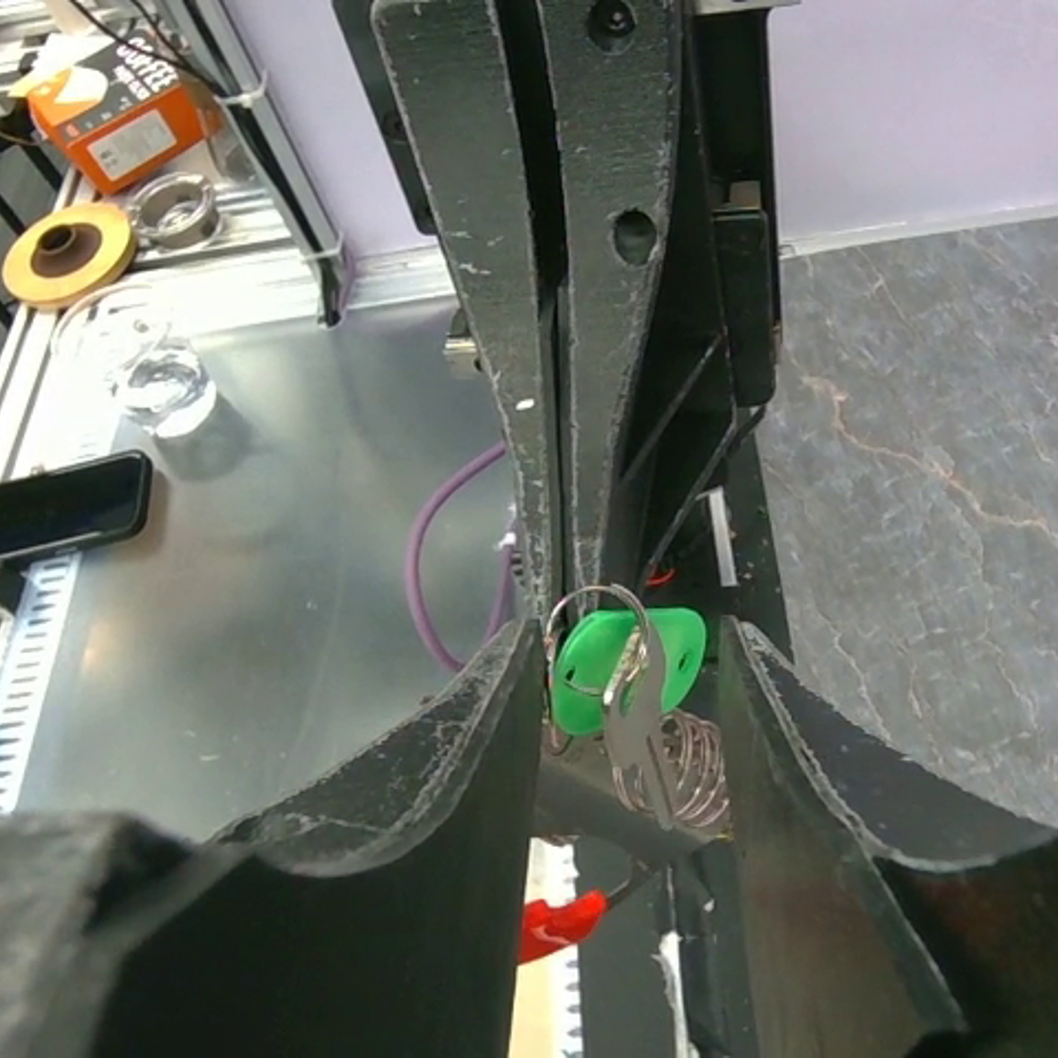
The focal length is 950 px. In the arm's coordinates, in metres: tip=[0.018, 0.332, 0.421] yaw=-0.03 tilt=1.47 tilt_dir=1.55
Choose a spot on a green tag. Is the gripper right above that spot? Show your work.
Green tag: at (596, 640)
Where the gripper would land: (731, 999)
Gap right in the picture: about -0.006 m
Gap up in the picture: about 0.006 m
Picture right, in the arm's axes = (cos(yaw), sin(yaw)) = (cos(-0.03), sin(-0.03)) = (1.000, -0.030)
Picture up, in the arm's axes = (-sin(yaw), cos(yaw)) = (0.030, 1.000)
Move = gap right * picture right + gap up * picture up = -0.006 * (1.000, -0.030) + 0.006 * (0.030, 1.000) = (-0.006, 0.006) m
New position = tip + move = (0.018, 0.332) + (-0.006, 0.006) = (0.012, 0.338) m
Distance to move = sqrt((-0.006)^2 + 0.006^2) = 0.008 m
Lined up (within 0.02 m)? 0.008 < 0.02, so yes
